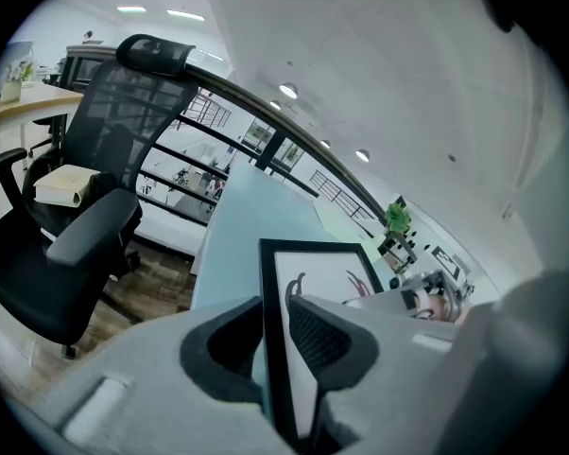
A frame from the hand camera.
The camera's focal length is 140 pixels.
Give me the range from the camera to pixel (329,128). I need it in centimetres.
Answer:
About 499.0cm.
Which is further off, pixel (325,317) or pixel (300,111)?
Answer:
Pixel (300,111).
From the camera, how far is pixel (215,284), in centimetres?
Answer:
About 12.4cm.
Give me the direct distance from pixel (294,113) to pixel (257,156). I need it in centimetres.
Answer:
About 638.8cm.
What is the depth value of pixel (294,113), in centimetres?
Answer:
About 512.7cm.
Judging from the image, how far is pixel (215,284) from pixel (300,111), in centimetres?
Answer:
About 695.7cm.
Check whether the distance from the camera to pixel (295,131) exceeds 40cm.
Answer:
Yes.
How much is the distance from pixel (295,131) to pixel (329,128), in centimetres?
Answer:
About 593.9cm.
